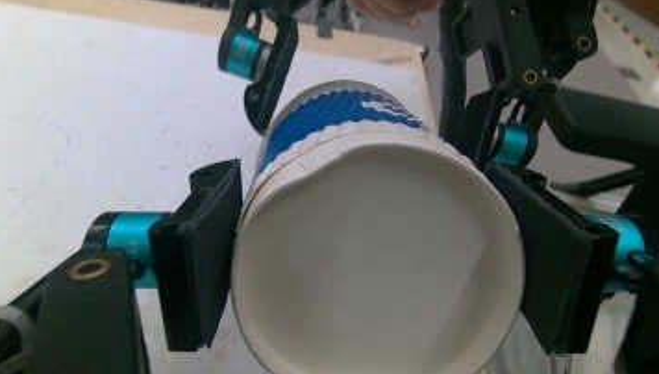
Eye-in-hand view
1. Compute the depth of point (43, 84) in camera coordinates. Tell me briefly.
Point (43, 84) sits about 364 millimeters away.
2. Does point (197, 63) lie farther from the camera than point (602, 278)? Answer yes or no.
Yes.
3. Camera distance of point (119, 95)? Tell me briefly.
Maybe 367 millimeters.
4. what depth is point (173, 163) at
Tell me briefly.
Somewhere near 316 millimeters.
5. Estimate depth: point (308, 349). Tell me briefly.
Somewhere near 87 millimeters.
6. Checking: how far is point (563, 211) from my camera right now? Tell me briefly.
82 millimeters from the camera.
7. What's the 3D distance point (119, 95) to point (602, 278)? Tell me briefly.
The distance is about 395 millimeters.
